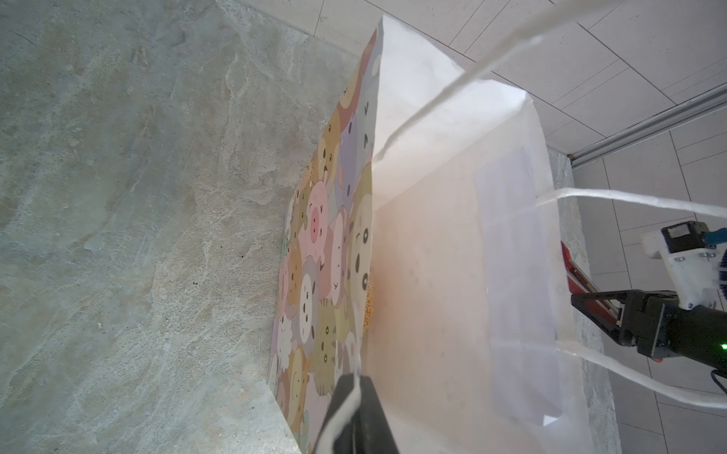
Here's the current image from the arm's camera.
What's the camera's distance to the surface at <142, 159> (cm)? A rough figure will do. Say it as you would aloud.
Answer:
Thirty centimetres.
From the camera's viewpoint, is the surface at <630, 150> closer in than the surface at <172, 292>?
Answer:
No.
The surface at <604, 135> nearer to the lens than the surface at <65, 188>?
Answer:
No.
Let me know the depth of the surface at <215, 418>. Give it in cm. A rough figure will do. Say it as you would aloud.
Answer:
Twenty-eight centimetres.
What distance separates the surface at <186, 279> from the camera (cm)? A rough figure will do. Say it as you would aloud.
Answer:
Twenty-nine centimetres.
